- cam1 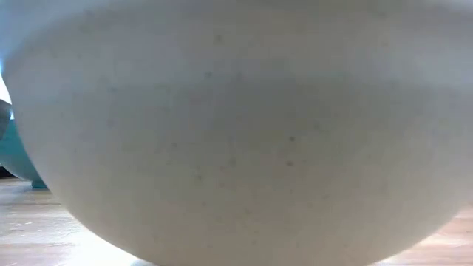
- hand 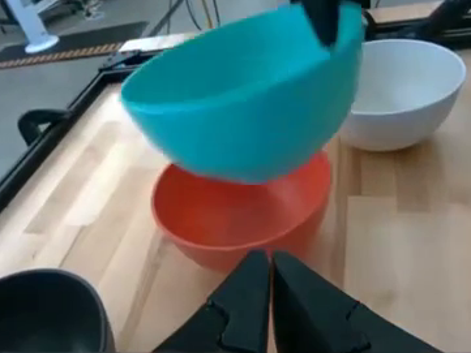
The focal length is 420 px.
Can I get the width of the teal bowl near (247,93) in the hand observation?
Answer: 124 mm
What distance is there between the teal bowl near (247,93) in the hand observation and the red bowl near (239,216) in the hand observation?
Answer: 210 mm
